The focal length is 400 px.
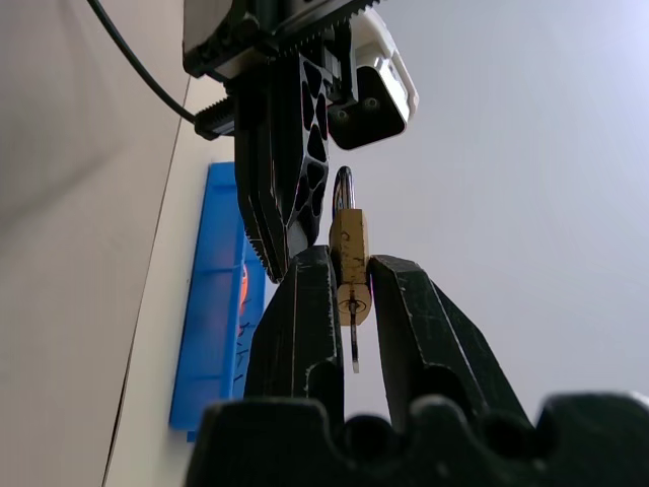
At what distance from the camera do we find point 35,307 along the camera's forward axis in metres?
0.184

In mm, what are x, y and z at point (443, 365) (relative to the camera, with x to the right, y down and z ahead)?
(19, 19, 61)

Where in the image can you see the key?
(356, 345)

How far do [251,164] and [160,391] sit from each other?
283mm

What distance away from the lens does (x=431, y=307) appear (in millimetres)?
72

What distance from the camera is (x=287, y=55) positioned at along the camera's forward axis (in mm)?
127

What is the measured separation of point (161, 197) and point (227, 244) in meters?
0.114

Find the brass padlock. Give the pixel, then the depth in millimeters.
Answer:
[349,265], 103 millimeters

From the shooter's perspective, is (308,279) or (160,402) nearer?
(308,279)

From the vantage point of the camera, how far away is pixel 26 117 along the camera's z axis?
177mm

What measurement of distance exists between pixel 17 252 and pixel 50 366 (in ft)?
0.194

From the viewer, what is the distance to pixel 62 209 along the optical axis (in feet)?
0.660

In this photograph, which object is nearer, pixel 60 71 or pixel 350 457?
pixel 350 457

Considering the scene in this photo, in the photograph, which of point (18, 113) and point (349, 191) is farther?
point (18, 113)

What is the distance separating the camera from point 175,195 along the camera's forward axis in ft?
1.251

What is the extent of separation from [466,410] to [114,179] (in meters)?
0.260

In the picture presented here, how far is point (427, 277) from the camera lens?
84 mm

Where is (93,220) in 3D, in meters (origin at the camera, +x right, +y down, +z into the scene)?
(-0.134, -0.013, 0.232)

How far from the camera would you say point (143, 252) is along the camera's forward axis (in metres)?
0.308
